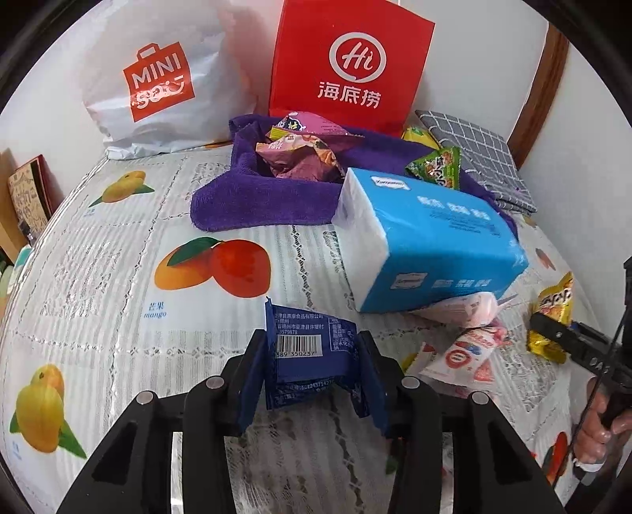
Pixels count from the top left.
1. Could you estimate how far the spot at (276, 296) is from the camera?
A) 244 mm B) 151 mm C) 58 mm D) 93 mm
B
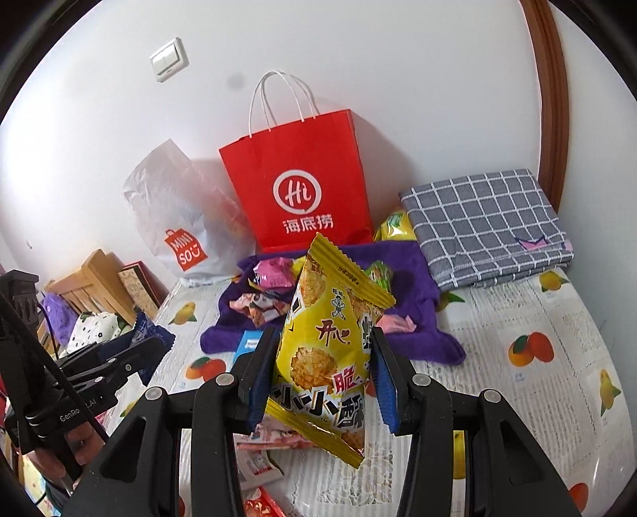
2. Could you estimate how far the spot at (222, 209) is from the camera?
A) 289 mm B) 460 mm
B
